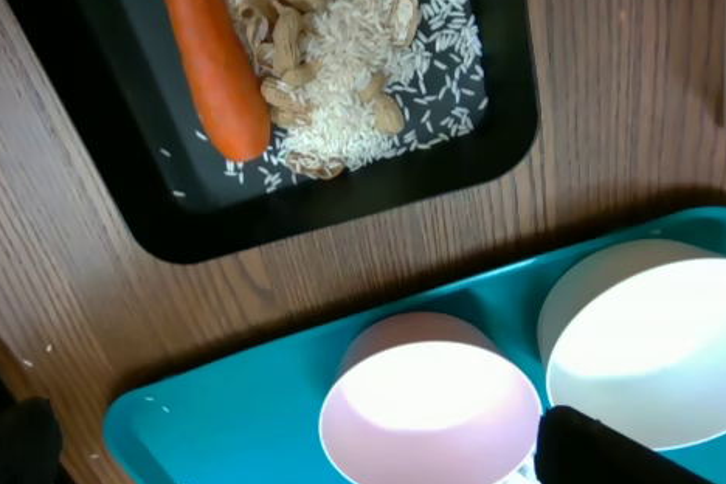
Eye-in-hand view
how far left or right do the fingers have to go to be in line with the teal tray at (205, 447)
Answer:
Left: 0.066 meters.
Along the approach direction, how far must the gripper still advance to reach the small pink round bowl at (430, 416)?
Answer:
Around 0.172 meters.
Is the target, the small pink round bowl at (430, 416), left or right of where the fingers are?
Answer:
Right.
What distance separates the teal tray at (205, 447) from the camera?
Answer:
Around 0.357 meters.
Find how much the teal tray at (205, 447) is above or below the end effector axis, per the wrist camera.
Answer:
Down: 0.214 meters.
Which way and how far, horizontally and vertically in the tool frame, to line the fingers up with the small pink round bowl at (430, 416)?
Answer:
Right: 0.085 meters / down: 0.169 meters.
